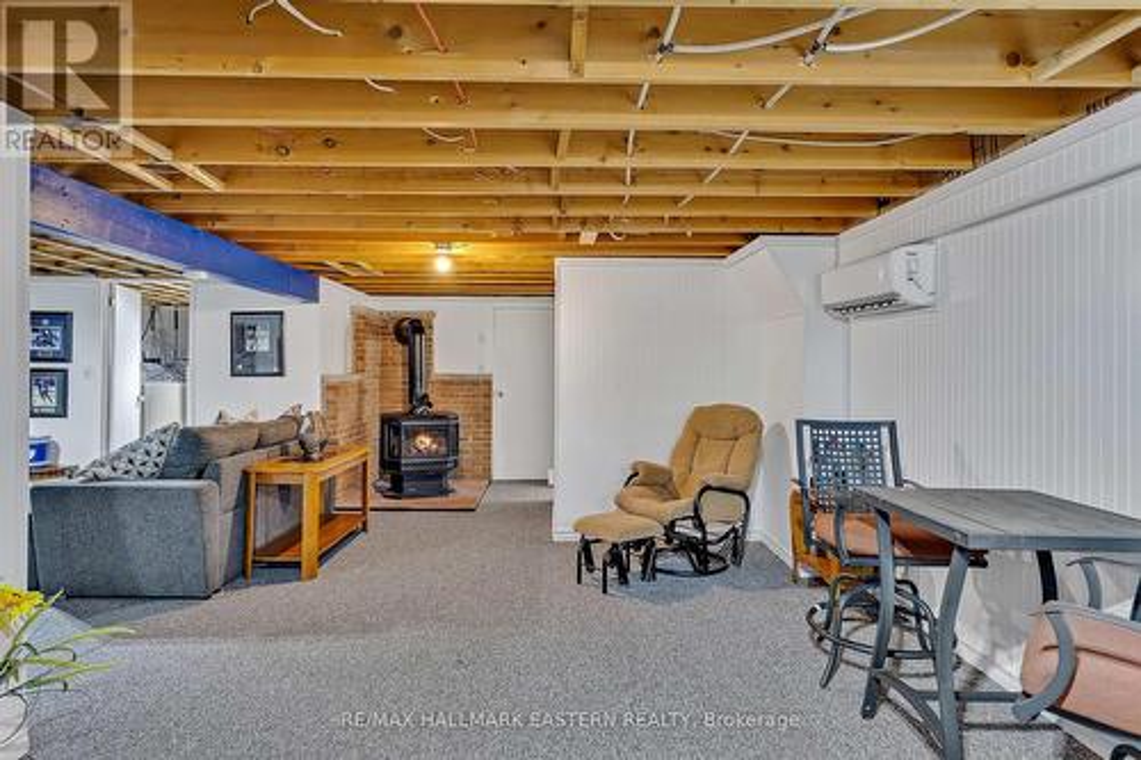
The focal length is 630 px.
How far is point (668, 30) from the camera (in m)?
1.89
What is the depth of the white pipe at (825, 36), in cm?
187.0
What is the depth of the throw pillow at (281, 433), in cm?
444.5
